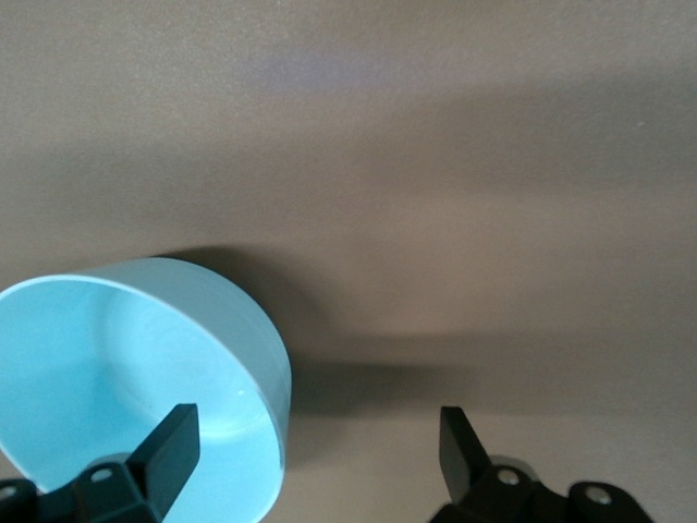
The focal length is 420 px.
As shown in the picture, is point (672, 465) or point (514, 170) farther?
point (672, 465)

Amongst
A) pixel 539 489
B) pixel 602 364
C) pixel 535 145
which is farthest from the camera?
pixel 602 364

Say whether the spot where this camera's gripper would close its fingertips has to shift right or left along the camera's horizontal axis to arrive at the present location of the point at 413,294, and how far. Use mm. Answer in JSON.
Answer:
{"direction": "right", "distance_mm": 34}

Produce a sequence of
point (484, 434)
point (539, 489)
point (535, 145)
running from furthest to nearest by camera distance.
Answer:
point (484, 434)
point (535, 145)
point (539, 489)

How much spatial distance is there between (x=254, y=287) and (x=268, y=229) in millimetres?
26

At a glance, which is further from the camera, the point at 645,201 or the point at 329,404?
the point at 329,404

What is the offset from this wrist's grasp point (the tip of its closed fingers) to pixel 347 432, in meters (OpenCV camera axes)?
(0.009, 0.016, 0.025)

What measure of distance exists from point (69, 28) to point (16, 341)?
0.379ft

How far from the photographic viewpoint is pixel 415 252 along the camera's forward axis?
152 millimetres

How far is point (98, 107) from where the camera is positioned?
0.496 ft

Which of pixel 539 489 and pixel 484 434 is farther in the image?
pixel 484 434

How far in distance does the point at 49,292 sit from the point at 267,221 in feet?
0.27

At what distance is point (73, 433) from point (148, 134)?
0.13 metres

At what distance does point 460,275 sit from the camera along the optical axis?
0.499 feet

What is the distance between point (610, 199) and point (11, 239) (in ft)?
0.77

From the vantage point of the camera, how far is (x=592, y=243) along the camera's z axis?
140 millimetres

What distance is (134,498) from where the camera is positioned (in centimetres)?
9.8

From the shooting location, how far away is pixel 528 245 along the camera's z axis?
0.14m

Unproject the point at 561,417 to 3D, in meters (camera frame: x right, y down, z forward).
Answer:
(0.084, 0.062, 0.167)

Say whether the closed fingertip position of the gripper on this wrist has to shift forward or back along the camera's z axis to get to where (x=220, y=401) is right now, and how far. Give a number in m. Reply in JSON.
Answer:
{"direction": "forward", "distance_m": 0.029}

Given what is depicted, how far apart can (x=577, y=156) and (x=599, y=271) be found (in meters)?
0.04

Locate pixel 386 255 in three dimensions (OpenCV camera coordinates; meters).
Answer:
(0.013, -0.003, 0.154)

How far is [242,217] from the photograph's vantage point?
0.518 feet

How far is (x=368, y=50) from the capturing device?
0.13 metres

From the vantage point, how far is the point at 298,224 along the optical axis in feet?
0.51

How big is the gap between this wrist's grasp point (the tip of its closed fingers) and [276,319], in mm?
43

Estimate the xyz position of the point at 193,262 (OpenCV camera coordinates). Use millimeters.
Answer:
(-63, 0, 169)
